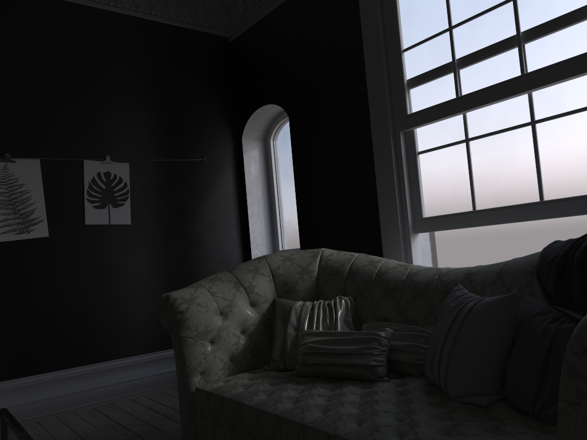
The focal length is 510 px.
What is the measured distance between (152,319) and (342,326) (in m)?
2.39

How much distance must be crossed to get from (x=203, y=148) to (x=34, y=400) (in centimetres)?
273

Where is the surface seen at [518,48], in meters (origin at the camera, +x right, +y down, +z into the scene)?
(1.28, -1.03, 2.88)

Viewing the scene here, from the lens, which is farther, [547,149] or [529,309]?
[547,149]

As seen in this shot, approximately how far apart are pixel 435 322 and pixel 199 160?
3.26 metres

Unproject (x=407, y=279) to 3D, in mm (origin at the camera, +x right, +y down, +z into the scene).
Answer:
(651, 283, 2893)

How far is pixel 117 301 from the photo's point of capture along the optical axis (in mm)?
4525

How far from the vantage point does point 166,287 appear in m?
4.82

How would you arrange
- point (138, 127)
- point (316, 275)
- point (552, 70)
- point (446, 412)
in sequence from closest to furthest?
point (446, 412) → point (552, 70) → point (316, 275) → point (138, 127)

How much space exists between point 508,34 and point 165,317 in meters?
2.61

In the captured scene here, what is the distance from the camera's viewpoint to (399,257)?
3561mm

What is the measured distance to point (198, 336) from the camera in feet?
9.61

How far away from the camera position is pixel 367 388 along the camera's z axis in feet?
7.98

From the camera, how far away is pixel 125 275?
4.59 m

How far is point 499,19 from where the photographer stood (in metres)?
2.97

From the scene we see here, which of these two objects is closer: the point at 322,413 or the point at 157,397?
the point at 322,413

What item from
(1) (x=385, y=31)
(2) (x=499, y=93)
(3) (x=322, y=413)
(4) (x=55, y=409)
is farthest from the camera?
(4) (x=55, y=409)

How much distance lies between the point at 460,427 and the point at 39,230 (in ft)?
12.1

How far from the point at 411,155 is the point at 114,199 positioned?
2.66 meters

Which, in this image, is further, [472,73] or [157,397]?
[157,397]

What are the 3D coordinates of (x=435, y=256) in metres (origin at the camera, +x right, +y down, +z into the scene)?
(1.08, 0.20, 3.88)

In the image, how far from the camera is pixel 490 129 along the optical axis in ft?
10.2

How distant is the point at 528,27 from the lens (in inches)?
112
